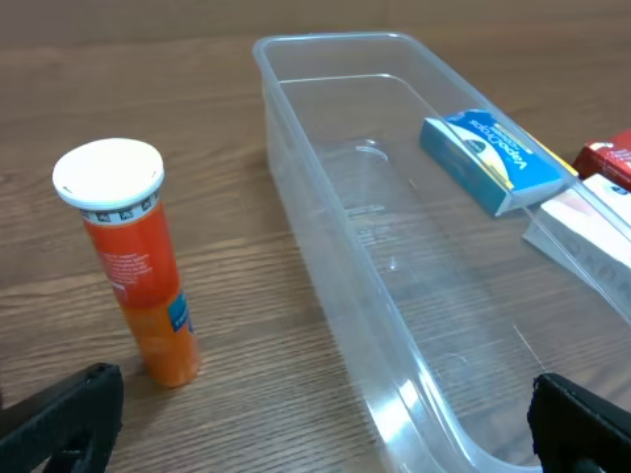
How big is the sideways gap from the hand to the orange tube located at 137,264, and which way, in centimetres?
6.8 cm left

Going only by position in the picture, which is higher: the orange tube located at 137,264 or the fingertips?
the orange tube located at 137,264

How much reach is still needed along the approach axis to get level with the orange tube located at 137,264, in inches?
2.5 in

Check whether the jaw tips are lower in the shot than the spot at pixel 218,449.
no

